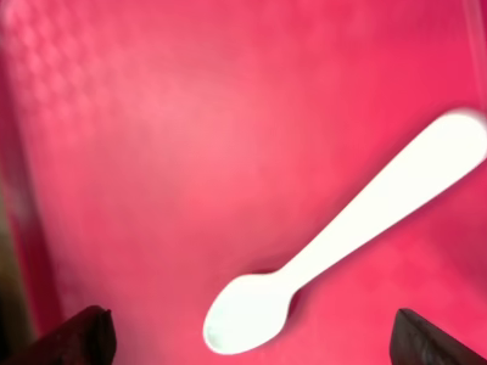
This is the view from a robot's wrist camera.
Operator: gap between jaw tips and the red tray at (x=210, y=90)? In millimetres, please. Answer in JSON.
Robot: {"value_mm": 132}
